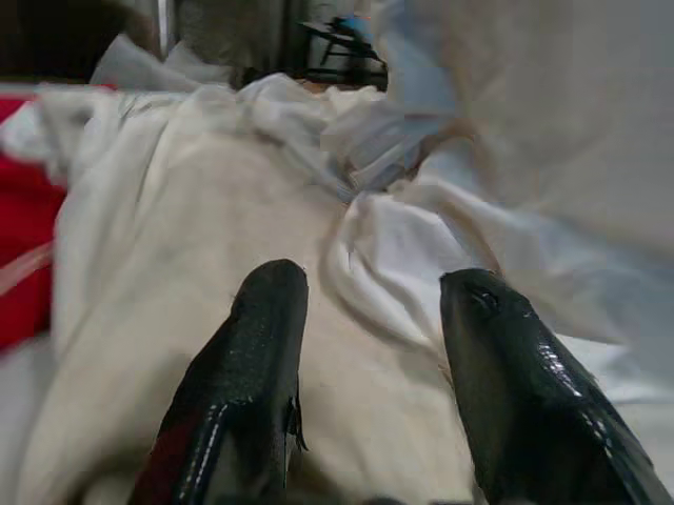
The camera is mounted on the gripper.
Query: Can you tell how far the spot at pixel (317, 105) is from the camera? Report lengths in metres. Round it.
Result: 0.36 m or so.
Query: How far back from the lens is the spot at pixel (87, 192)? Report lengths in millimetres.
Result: Approximately 228 mm.
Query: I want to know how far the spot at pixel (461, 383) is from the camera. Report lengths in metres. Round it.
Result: Looks like 0.09 m.
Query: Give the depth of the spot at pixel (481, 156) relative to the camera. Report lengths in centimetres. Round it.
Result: I'd estimate 23 cm.
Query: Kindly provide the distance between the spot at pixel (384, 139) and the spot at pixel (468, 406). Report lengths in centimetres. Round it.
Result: About 21 cm, straight-line.
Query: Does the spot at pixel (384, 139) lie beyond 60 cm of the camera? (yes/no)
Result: No.
